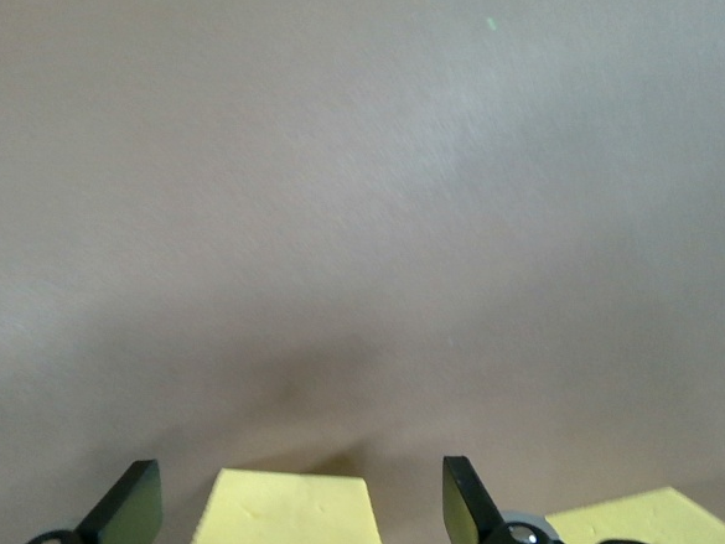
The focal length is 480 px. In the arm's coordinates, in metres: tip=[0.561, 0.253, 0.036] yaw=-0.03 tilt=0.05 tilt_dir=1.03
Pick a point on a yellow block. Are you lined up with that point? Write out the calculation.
Yellow block: at (274, 530)
Going straight down, the gripper lands at: (305, 425)
Gap right in the picture ≈ -0.010 m
Gap up in the picture ≈ -0.022 m
Picture right, in the arm's axes = (cos(yaw), sin(yaw)) = (cos(-0.03), sin(-0.03)) = (1.000, -0.030)
Picture up, in the arm's axes = (-sin(yaw), cos(yaw)) = (0.030, 1.000)
Move = gap right * picture right + gap up * picture up = -0.010 * (1.000, -0.030) + (-0.022) * (0.030, 1.000) = (-0.011, -0.022) m
New position = tip + move = (0.561, 0.253) + (-0.011, -0.022) = (0.550, 0.231) m
Length of the move = sqrt((-0.011)^2 + (-0.022)^2) = 0.025 m
Lined up (within 0.02 m)? 0.025 >= 0.02, so no
